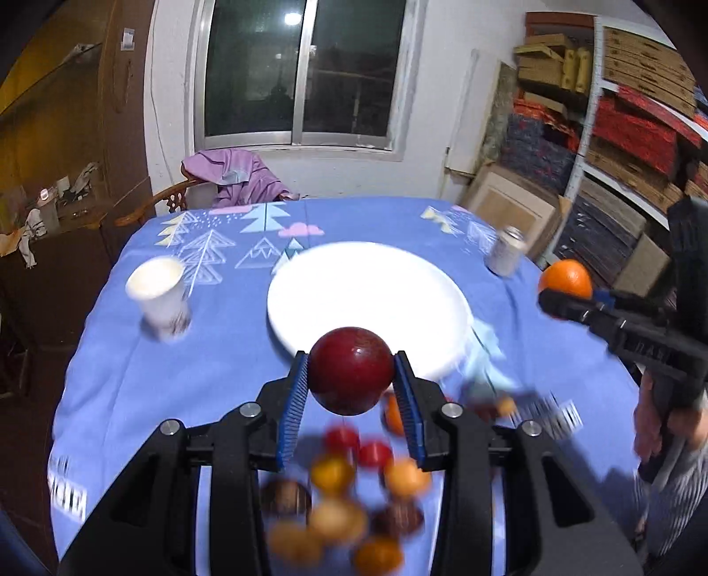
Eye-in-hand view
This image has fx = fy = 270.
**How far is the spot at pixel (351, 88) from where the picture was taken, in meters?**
1.175 meters.

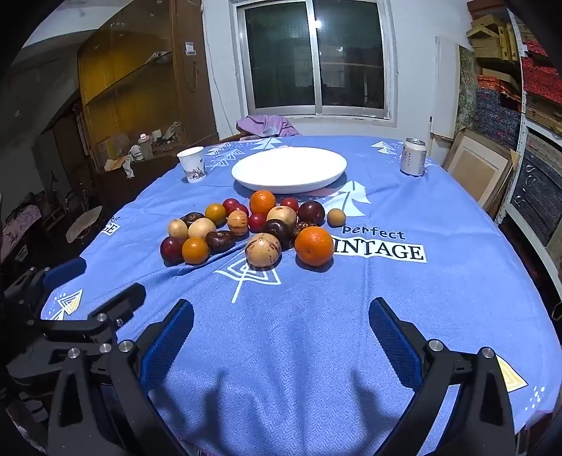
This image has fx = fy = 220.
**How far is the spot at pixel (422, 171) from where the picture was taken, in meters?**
0.454 meters.

